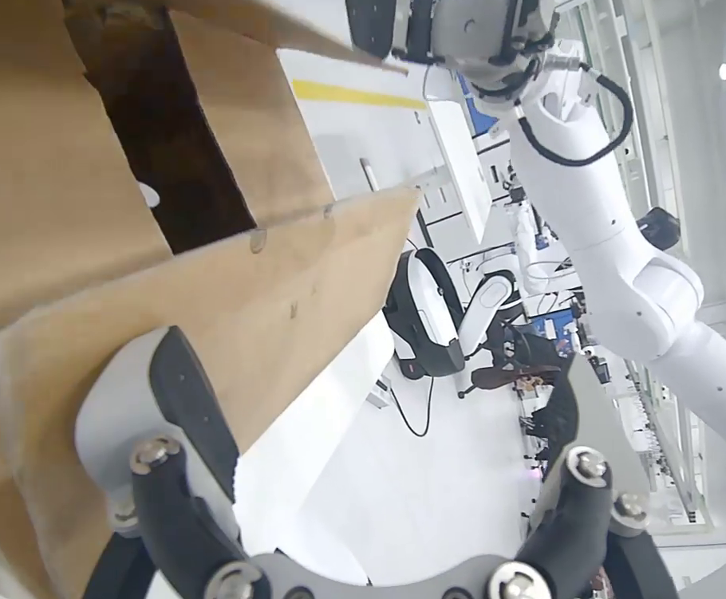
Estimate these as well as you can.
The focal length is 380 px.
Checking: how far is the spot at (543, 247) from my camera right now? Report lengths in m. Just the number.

1.80

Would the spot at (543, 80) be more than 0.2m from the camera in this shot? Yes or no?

yes

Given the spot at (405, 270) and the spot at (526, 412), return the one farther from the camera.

spot at (526, 412)

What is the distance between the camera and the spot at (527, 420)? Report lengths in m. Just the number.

5.20

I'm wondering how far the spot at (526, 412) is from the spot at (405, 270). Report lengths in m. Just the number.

4.28

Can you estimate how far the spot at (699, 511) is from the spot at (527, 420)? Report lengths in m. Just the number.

4.18

